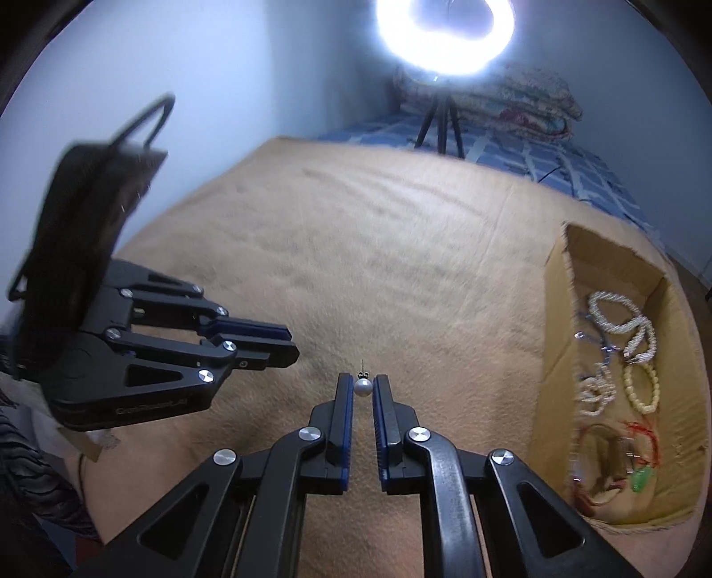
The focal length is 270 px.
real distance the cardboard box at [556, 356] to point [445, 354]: 3.1 inches
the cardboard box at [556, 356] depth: 5.5 inches
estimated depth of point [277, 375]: 7.2 inches
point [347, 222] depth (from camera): 11.9 inches
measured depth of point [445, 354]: 7.2 inches
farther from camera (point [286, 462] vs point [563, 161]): point [563, 161]
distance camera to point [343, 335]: 7.9 inches
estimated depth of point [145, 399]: 3.0 inches
